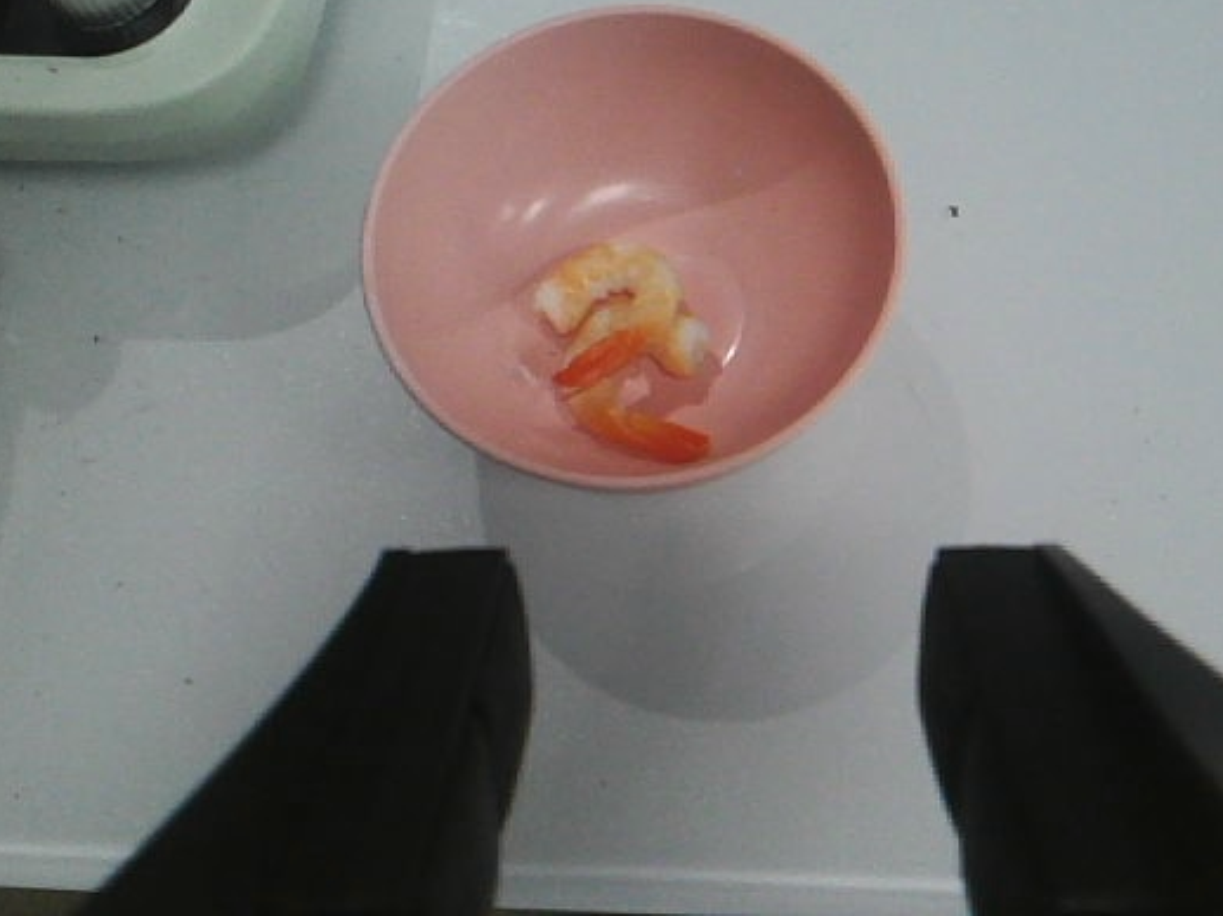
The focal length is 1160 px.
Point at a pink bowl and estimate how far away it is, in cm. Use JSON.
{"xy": [674, 131], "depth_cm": 33.6}
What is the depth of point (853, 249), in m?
0.307
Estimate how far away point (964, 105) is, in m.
0.370
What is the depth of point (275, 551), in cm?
31.9
